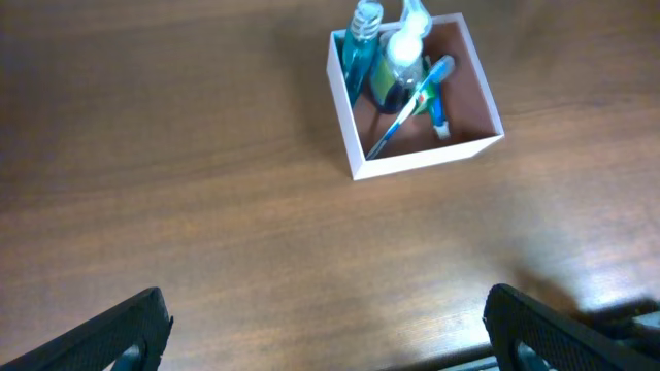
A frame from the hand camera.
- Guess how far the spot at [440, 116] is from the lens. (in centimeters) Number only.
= 50.0
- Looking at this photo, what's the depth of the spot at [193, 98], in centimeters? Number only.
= 51.2
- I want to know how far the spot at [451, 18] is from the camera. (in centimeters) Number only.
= 47.3
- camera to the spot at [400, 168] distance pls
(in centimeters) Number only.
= 49.0
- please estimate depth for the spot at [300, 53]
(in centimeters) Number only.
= 54.2
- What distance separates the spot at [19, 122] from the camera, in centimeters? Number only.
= 48.6
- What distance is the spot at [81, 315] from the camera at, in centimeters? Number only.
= 43.4
